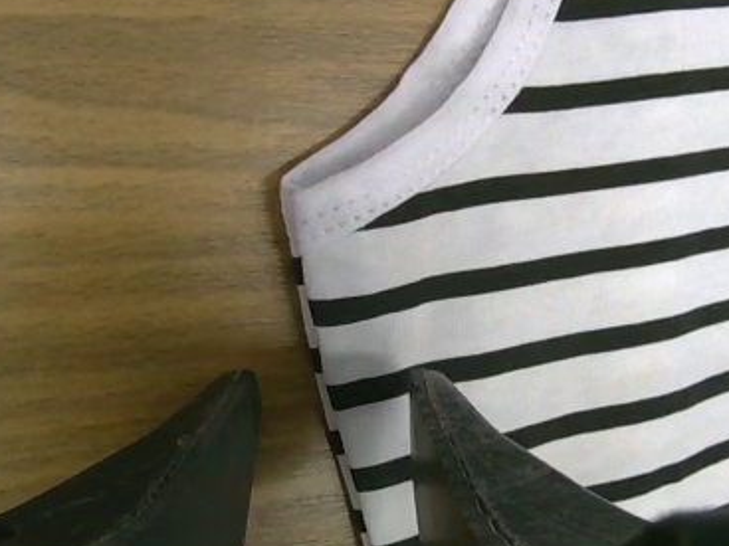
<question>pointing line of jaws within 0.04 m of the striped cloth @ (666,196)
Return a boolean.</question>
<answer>false</answer>
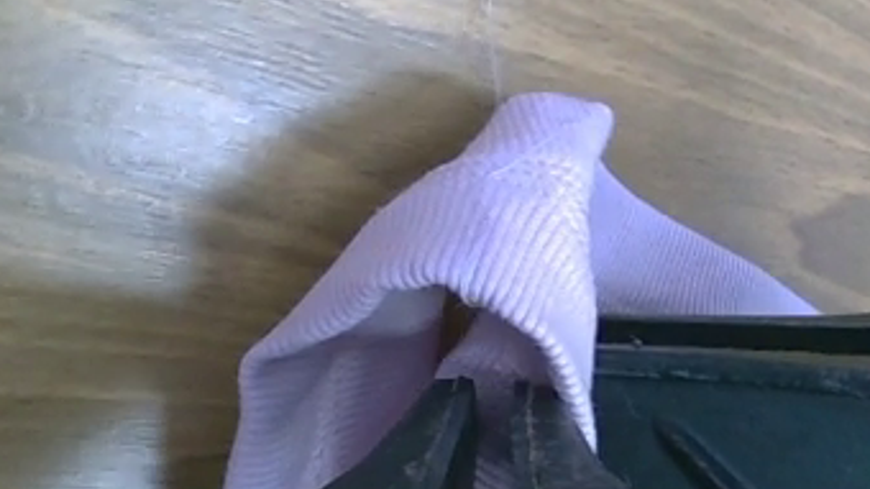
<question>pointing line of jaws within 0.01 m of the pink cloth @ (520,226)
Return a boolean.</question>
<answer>false</answer>
